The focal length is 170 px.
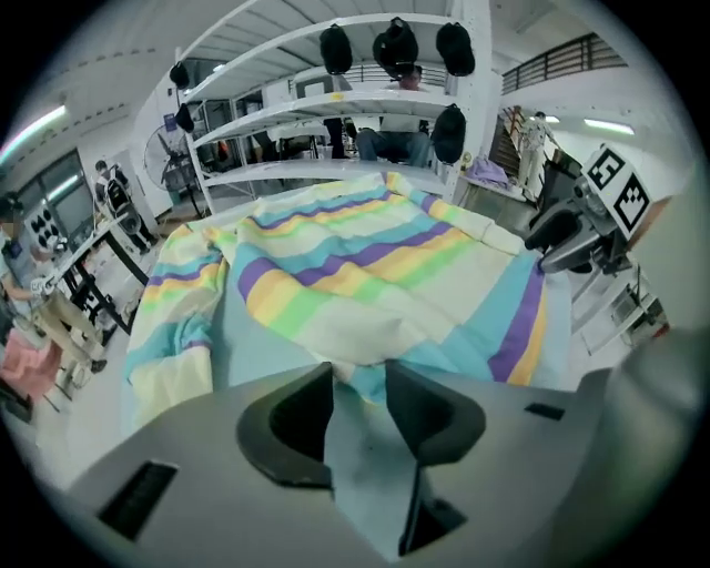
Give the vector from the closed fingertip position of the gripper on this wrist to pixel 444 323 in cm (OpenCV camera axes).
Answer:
(6.2, -2.1, 1.1)

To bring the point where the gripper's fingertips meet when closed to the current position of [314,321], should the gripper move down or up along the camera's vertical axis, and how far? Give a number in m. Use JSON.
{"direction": "up", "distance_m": 0.028}

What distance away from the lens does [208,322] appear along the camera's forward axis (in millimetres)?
114

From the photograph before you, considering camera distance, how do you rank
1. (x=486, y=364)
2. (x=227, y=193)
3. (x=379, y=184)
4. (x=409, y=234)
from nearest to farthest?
(x=486, y=364) < (x=409, y=234) < (x=379, y=184) < (x=227, y=193)

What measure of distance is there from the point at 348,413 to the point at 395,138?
1.751m

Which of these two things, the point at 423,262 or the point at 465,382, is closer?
the point at 465,382

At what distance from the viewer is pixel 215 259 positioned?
0.558 ft

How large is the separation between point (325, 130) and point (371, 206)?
231.9 cm

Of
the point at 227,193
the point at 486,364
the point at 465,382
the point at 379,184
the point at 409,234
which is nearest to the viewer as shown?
the point at 465,382

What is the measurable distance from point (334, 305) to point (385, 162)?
144.9 centimetres

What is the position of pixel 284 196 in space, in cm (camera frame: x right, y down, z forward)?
(-18.3, -22.1, 38.2)

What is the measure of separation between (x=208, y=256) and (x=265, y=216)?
0.129m

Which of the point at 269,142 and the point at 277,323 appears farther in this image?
the point at 269,142

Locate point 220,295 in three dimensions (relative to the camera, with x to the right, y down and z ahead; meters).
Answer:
(-0.139, 0.013, 0.143)

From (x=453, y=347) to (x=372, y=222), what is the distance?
0.709 ft

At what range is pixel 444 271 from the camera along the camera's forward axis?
0.173m

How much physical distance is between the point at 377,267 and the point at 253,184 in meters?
2.234

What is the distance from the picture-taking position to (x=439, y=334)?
0.114 meters

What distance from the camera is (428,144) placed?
1.000m

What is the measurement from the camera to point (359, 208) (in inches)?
11.88

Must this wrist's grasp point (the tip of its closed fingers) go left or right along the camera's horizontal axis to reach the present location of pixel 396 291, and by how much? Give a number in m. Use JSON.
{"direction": "right", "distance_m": 0.027}

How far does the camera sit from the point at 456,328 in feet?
0.380

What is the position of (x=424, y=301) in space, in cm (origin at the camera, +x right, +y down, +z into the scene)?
(6.0, 1.6, 14.0)

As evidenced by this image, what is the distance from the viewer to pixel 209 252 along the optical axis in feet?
0.598

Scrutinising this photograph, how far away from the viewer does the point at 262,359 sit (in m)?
0.105

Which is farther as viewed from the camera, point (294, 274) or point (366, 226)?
point (366, 226)

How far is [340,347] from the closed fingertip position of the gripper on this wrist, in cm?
2.1
